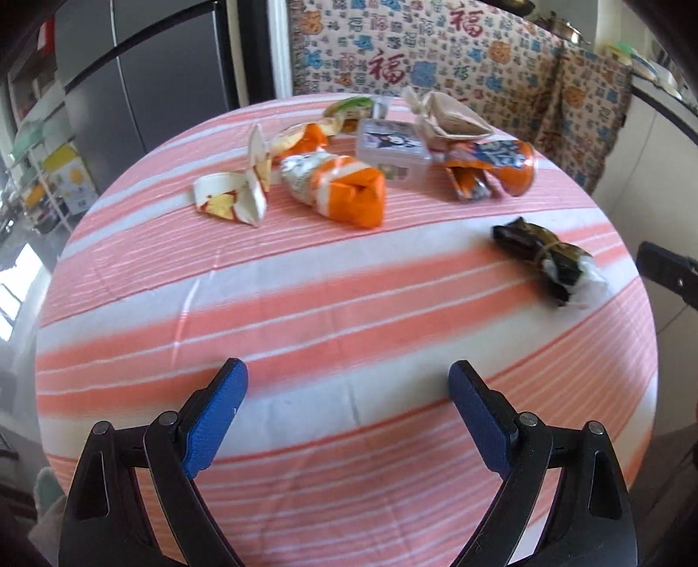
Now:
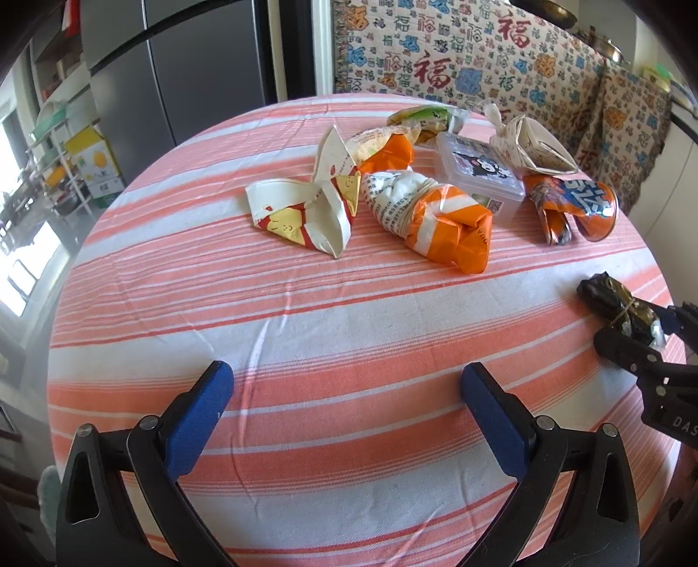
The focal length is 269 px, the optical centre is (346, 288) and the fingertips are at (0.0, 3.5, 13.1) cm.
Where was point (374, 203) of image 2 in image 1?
[285, 180]
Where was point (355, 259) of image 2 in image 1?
[272, 226]
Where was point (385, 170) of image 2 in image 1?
[298, 154]
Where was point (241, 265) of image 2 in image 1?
[185, 241]
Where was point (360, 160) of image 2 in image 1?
[283, 150]
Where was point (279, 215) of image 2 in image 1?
[216, 200]
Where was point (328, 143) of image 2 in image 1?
[254, 138]
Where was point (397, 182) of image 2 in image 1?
[304, 161]
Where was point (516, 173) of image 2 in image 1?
[431, 143]
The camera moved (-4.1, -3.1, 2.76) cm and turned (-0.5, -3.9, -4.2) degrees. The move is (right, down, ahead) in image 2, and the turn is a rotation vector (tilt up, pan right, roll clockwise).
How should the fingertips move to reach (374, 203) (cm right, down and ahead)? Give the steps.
Match in image 1: (285, 180)
Lens distortion: too large to triangulate
Depth: about 15.0 cm
Right of the camera: about 1.6 cm
Down from the camera: about -4.9 cm
From the fingertips = (right, down, depth) - fingertips = (1.6, -4.9, 15.0) - (0.0, 3.5, 13.1) = (1.6, -8.4, 1.9) cm
Between the fingers? no
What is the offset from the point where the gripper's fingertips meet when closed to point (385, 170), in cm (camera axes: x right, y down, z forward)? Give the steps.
Match in image 1: (298, 154)
Lens distortion: too large to triangulate
Depth: about 16.2 cm
Right of the camera: about 2.5 cm
Down from the camera: about -7.6 cm
From the fingertips = (right, down, depth) - fingertips = (2.5, -7.6, 16.2) - (0.0, 3.5, 13.1) = (2.5, -11.1, 3.1) cm
Between the fingers? no
